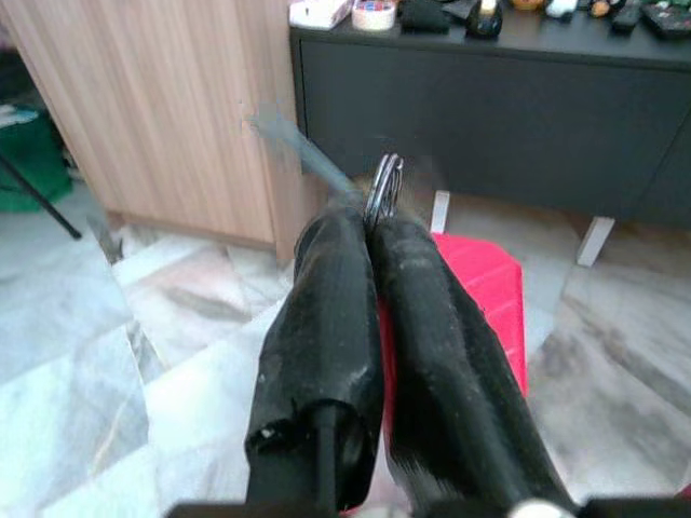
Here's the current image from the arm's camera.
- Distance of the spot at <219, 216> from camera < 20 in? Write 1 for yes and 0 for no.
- 0
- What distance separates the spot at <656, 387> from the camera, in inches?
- 35.4 in
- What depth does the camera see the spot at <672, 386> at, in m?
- 0.899 m
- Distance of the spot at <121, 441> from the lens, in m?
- 0.841 m
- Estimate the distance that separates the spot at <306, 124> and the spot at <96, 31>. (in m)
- 0.460 m
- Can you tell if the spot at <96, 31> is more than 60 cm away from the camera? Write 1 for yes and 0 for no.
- 1
